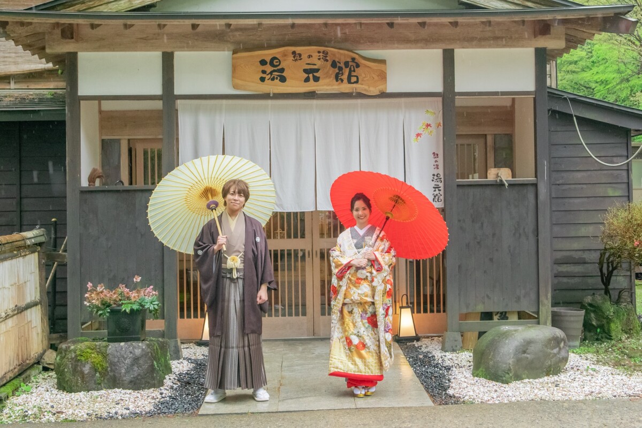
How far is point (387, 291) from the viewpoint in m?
5.86

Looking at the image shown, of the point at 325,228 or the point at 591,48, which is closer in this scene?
the point at 325,228

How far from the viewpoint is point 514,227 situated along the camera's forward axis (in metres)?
7.78

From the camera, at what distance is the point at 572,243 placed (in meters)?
9.07

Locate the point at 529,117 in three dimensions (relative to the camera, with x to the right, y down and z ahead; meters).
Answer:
(2.88, -1.33, 8.58)

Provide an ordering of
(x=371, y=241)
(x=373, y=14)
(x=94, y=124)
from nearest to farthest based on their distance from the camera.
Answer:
1. (x=371, y=241)
2. (x=373, y=14)
3. (x=94, y=124)

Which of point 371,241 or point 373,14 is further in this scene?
point 373,14

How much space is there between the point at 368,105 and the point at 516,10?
2.02m

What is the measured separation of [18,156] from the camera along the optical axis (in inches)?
353

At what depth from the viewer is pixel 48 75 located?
10172 millimetres

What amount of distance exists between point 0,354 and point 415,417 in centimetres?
407

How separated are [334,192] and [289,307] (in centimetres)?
334

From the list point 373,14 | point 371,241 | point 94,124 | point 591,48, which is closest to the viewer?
point 371,241

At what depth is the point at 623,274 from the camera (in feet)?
29.5

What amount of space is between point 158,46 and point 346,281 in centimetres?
384

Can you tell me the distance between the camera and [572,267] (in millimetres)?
9070

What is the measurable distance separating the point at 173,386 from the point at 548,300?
461cm

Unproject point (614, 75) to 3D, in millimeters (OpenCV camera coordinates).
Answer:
(9684, -4581, 20516)

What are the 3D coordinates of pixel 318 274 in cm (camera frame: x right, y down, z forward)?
(-3, 86, 877)

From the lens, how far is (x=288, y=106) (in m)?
7.75

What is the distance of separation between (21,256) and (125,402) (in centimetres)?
220

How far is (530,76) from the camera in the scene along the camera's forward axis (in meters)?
7.73
